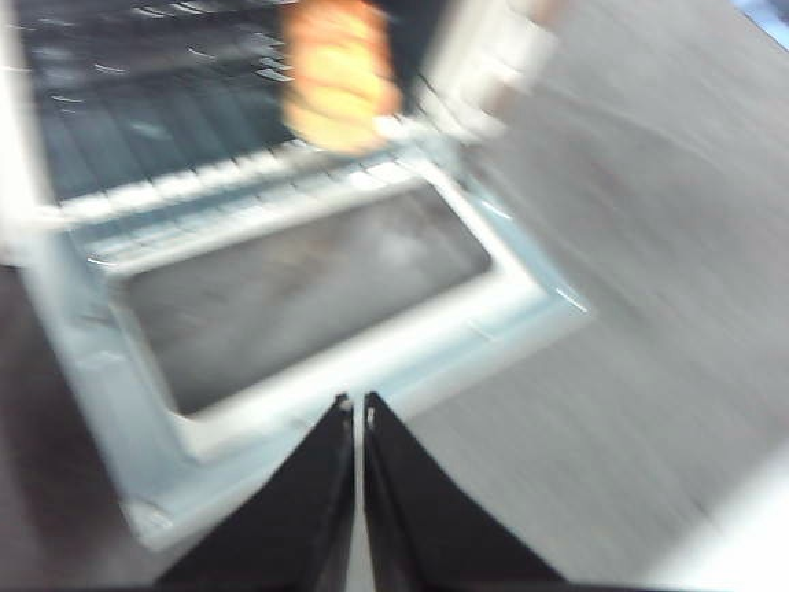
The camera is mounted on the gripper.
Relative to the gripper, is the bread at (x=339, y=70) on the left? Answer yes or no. yes
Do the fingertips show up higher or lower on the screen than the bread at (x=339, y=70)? lower
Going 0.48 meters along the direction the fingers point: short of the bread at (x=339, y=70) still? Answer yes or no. no
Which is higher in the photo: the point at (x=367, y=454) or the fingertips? the fingertips
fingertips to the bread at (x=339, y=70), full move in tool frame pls 0.012 meters to the left, 0.050 meters up, 0.253 meters forward
